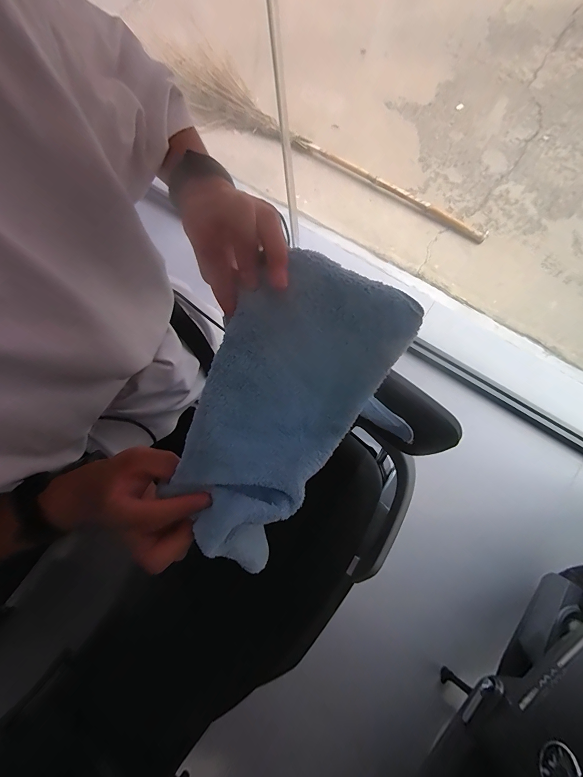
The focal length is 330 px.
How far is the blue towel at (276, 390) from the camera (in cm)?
23.0
